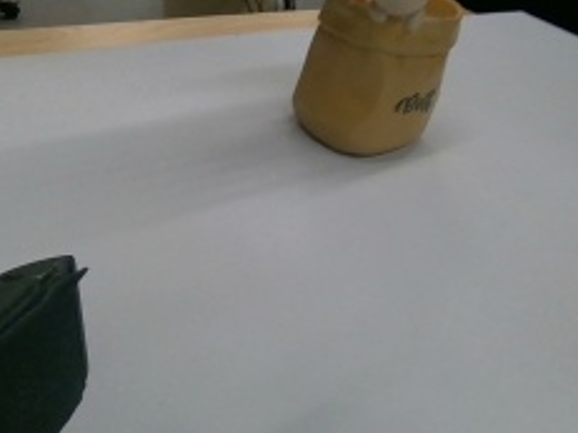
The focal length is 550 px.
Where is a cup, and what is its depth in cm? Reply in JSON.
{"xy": [376, 68], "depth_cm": 27.4}
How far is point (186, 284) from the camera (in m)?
0.208
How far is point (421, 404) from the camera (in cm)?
18.3
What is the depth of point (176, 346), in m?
0.185
